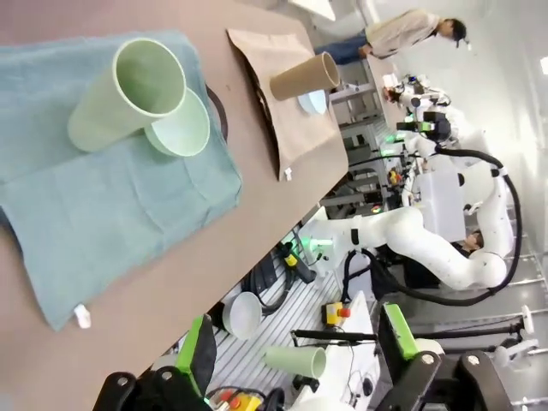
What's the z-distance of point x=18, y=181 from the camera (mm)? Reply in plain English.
Approximately 270mm.
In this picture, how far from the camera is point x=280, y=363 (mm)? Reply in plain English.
803mm.
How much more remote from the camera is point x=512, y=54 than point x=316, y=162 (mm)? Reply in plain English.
Roughly 2099mm farther from the camera.
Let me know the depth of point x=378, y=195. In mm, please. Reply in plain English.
Somewhere near 2541mm.
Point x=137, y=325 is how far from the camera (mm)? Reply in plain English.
388mm.
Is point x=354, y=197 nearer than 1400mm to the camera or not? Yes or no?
No
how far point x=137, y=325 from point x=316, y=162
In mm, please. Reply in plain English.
Just about 693mm.
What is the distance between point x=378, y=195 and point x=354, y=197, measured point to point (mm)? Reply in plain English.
Best guess: 264mm.
